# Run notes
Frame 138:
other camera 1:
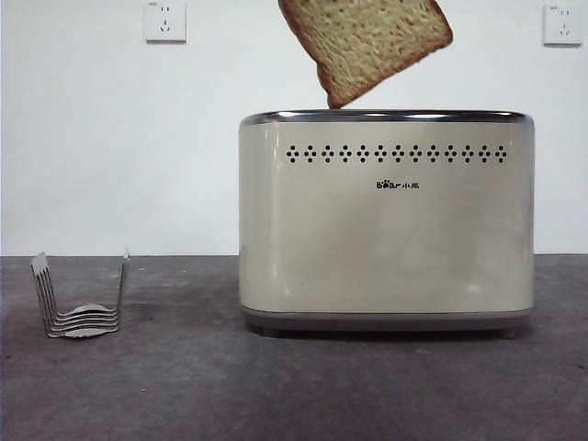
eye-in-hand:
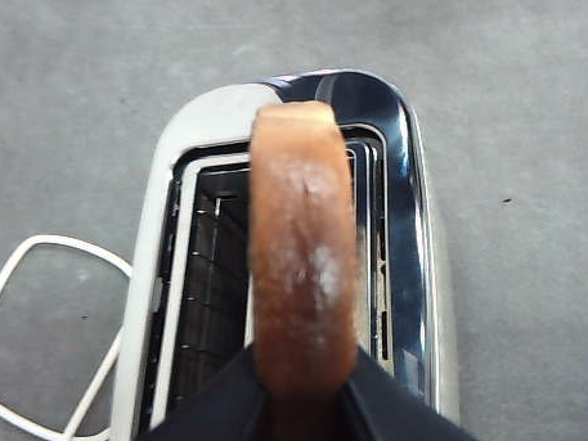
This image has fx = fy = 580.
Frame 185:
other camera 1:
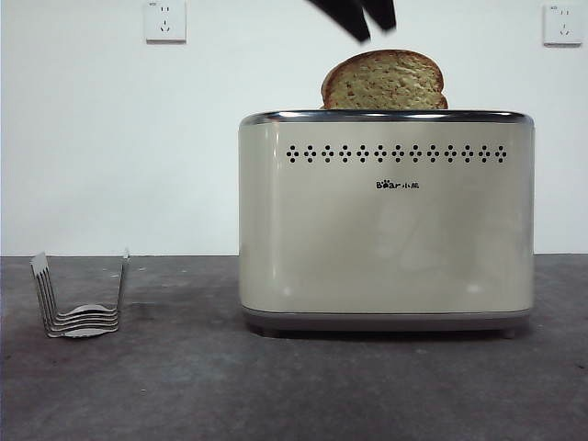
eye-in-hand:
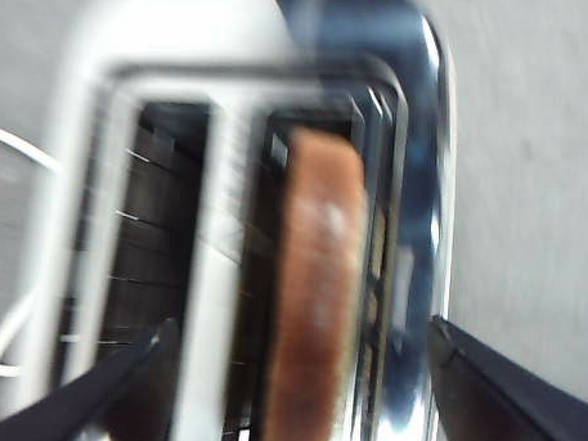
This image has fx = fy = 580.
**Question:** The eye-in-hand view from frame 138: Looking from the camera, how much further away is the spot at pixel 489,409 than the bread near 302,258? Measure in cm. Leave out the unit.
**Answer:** 30.8

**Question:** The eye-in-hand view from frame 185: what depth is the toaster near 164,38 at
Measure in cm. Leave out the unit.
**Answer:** 24.0

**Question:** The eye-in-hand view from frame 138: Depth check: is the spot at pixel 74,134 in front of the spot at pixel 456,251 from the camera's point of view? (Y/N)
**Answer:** N

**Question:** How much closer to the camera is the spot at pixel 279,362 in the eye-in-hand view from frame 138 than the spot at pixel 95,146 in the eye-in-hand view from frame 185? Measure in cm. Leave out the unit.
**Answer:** 14.7

